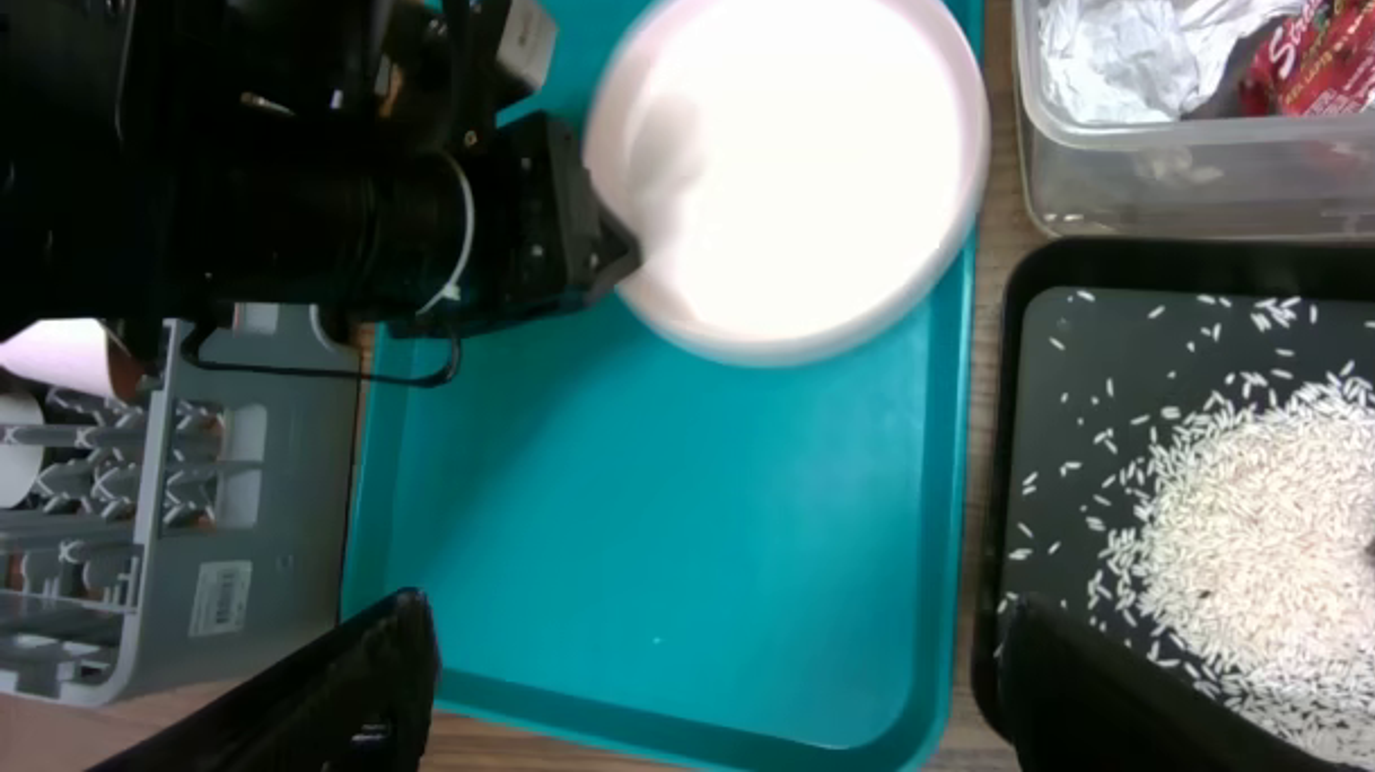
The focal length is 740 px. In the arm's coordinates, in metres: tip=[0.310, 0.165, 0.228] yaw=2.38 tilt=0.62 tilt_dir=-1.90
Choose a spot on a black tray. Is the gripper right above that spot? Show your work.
Black tray: pixel (1267, 272)
Where the gripper would land: (873, 511)
Error right in the picture ≈ 0.150 m
Error up in the picture ≈ 0.093 m
Picture right, in the arm's axes = (cos(yaw), sin(yaw)) = (cos(2.38), sin(2.38)) = (-0.724, 0.690)
Picture up, in the arm's axes = (-sin(yaw), cos(yaw)) = (-0.690, -0.724)
Move = error right × picture right + error up × picture up = 0.150 × (-0.724, 0.690) + 0.093 × (-0.690, -0.724) = (-0.173, 0.036) m
Goal = tip + move = (0.310, 0.165) + (-0.173, 0.036) = (0.137, 0.201) m
Distance to move = √((-0.173)² + 0.036²) = 0.177 m
Lined up (within 0.02 m)? 0.177 ≥ 0.02, so no
